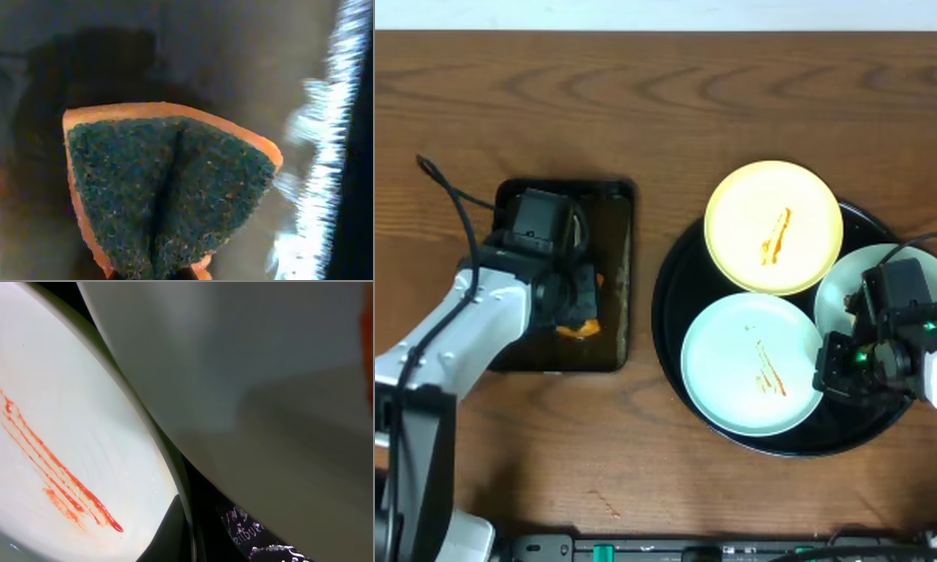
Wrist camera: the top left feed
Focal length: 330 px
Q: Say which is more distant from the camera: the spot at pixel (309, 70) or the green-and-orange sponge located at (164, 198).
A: The spot at pixel (309, 70)
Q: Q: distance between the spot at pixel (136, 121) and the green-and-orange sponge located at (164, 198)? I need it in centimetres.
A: ~2.0cm
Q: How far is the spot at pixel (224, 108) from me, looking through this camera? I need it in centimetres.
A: ~11.1cm
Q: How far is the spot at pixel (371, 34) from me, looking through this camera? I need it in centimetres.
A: ~12.0cm
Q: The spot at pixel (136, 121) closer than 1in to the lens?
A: Nope
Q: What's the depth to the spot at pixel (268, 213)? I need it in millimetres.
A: ~122mm
